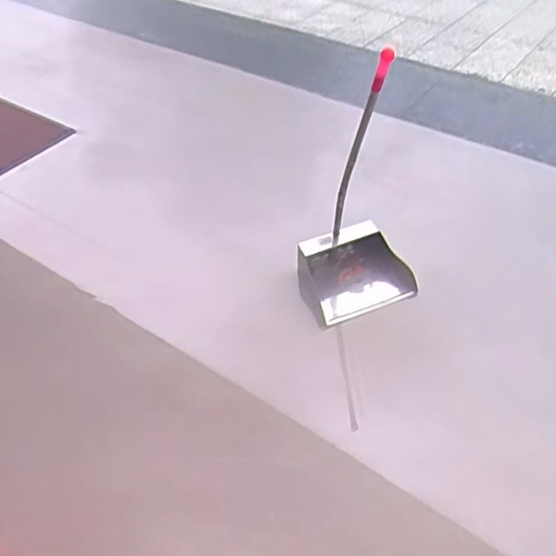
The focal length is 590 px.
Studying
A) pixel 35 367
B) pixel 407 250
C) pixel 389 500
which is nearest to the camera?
pixel 389 500

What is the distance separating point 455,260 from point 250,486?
43.23 inches

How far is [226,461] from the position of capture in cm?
129.8

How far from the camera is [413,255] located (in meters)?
1.983

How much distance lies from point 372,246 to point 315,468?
2.208 ft

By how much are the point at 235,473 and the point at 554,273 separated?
143.7cm

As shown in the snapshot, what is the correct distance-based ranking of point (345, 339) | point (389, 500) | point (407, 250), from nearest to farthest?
point (389, 500), point (345, 339), point (407, 250)

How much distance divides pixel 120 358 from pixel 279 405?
518 millimetres

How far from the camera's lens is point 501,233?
6.742ft

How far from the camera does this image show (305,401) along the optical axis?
67.54 inches

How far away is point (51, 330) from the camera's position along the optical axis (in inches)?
60.04

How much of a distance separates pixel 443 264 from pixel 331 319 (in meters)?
0.561

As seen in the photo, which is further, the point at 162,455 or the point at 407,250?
the point at 407,250

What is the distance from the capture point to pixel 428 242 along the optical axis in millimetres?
2010

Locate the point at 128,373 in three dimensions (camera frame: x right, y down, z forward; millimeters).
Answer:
(-350, 225, 1386)

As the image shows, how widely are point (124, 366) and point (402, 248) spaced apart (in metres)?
1.025

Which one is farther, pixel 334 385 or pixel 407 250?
pixel 407 250

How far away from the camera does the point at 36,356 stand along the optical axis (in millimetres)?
1471

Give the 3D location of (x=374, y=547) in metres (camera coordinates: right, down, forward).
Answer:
(0.188, 0.522, 1.148)

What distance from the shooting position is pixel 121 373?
4.541 feet

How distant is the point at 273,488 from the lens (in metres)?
1.256

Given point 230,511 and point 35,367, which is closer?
point 230,511

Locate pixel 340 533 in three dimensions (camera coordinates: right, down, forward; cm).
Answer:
(12.5, 51.0, 118.3)
